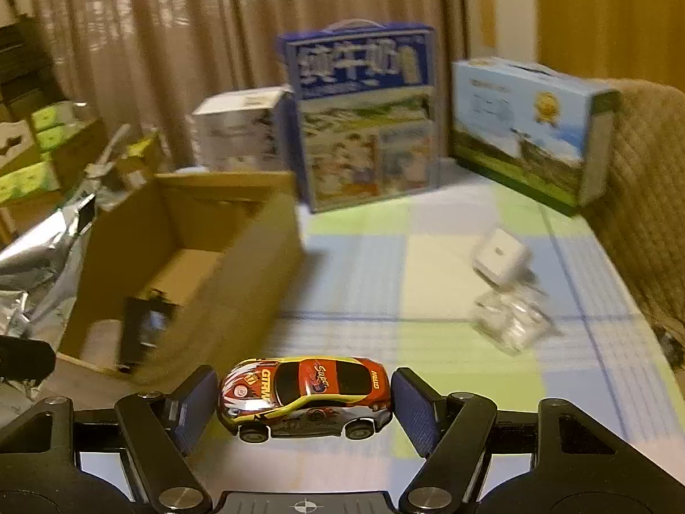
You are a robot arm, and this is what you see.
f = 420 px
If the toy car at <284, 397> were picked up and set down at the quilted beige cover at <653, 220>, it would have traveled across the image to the right.
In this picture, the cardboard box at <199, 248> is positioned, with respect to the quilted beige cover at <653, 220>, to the left.
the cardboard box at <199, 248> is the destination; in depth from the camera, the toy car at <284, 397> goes farther
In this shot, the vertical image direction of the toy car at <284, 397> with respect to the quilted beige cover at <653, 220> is down.
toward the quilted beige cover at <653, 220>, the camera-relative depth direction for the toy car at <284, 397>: farther
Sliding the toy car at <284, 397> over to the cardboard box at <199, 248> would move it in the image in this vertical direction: up.
